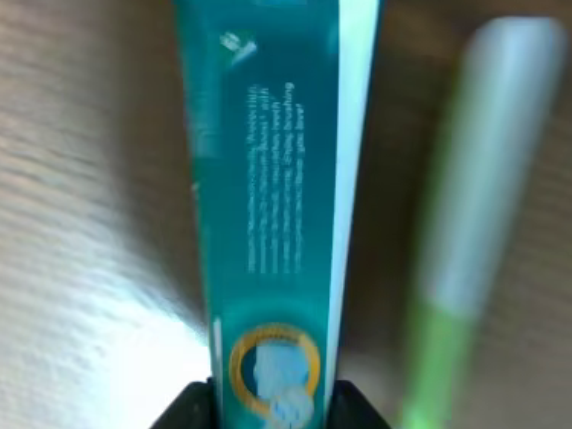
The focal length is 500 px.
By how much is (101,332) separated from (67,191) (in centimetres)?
3.1

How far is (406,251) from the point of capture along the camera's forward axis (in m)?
0.097

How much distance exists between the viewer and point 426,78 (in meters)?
0.086

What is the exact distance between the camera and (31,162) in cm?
9.1

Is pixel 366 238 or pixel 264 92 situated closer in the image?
pixel 264 92

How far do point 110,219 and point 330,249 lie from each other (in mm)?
46

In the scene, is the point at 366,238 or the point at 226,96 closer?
the point at 226,96

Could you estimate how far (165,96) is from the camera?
8.7cm

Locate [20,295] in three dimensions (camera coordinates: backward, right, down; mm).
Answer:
(-100, -56, 17)

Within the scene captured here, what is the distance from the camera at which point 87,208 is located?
0.094m

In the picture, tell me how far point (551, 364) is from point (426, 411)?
2.8 cm

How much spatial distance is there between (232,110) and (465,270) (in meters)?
0.058

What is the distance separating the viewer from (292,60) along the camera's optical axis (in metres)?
0.067

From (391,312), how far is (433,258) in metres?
0.014

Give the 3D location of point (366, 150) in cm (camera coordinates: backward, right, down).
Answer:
(-9.0, 1.4, -1.1)

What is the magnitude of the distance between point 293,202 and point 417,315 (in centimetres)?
4.6

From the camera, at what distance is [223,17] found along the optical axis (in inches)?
2.55

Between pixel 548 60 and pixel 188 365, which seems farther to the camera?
pixel 188 365

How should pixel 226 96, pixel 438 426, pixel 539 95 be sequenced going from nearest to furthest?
1. pixel 226 96
2. pixel 539 95
3. pixel 438 426

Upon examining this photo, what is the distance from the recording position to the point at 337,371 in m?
0.107

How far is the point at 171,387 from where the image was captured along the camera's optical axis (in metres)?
0.108

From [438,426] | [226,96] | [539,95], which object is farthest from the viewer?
[438,426]

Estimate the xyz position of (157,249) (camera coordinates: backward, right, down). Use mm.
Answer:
(-97, -25, 7)
